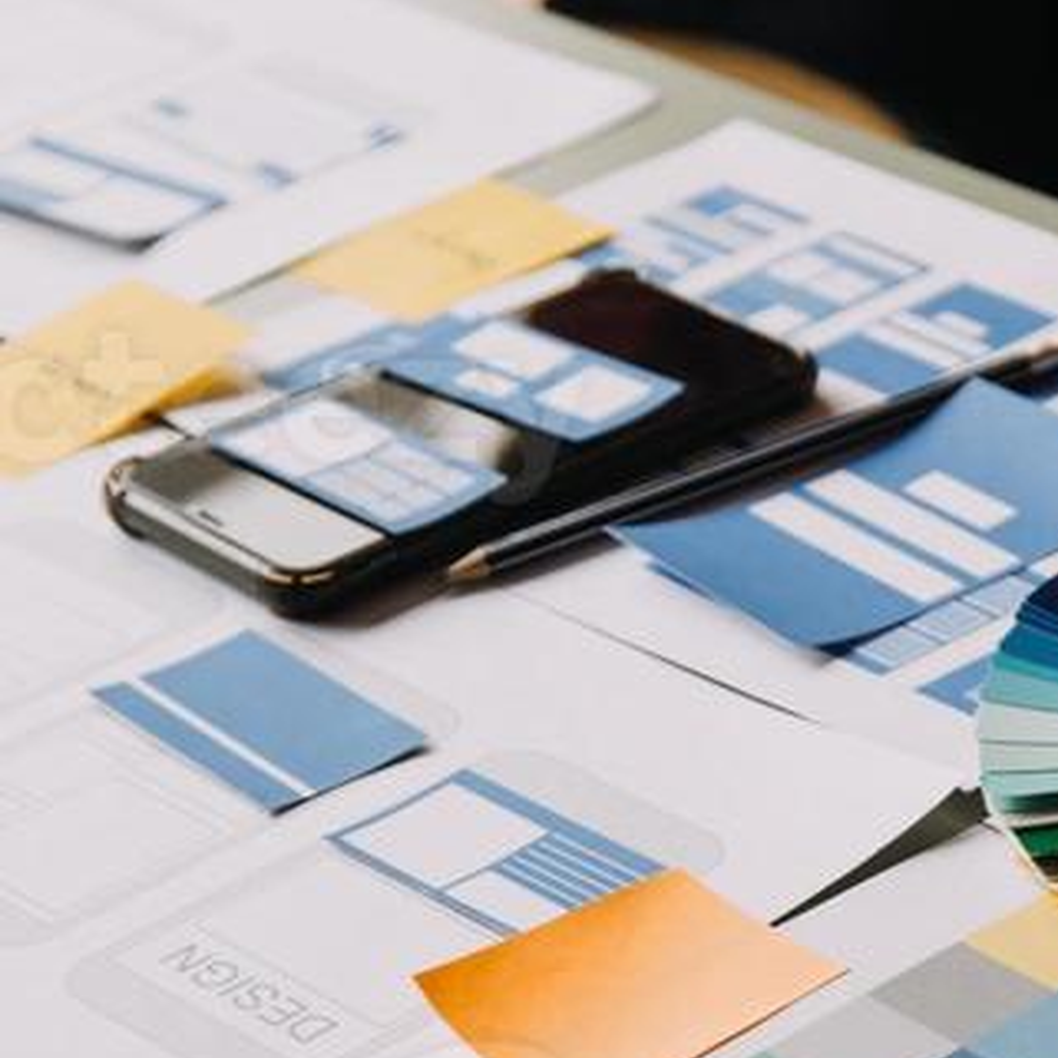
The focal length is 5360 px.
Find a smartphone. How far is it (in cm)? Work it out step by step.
Position in the image: (457, 438)
Edge pixels: (133, 537), (801, 352)
Apparent size = √((801 - 133)² + (537 - 352)²) = 693 px
Physical size ≈ 15.8 cm
Depth = focal length × physical size / apparent size = 5360 × 15.8 / 693 = 122.2 cm
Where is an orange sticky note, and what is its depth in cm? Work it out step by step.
Position in the image: (619, 993)
Edge pixels: (451, 1029), (831, 960)
Apparent size = √((831 - 451)² + (1029 - 960)²) = 386 px
Physical size ≈ 7.5 cm
Depth = focal length × physical size / apparent size = 5360 × 7.5 / 386 = 104.1 cm
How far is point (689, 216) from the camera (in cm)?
136.9
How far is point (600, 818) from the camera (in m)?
1.099
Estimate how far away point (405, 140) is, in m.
1.410
